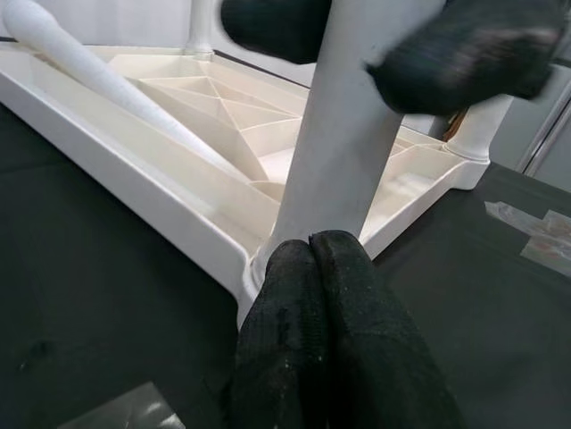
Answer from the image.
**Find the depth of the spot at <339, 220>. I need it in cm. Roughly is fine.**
14 centimeters

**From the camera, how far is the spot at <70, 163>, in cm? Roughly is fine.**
28 centimeters

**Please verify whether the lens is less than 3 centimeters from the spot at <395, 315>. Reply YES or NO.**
NO

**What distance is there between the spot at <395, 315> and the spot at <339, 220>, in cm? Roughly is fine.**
7 centimeters

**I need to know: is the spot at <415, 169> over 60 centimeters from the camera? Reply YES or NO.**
NO

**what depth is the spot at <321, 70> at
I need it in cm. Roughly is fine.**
12 centimeters

